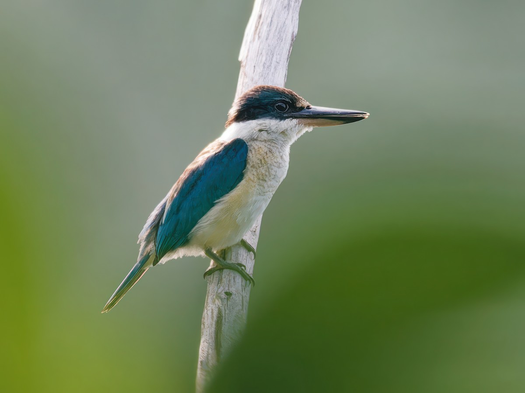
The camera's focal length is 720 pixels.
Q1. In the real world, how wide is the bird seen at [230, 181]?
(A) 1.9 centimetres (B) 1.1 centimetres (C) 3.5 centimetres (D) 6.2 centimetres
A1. (D) 6.2 centimetres

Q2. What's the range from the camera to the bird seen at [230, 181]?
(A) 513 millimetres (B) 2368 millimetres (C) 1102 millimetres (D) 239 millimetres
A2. (A) 513 millimetres

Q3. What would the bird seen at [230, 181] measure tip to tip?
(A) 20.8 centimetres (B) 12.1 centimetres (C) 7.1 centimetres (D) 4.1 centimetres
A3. (A) 20.8 centimetres

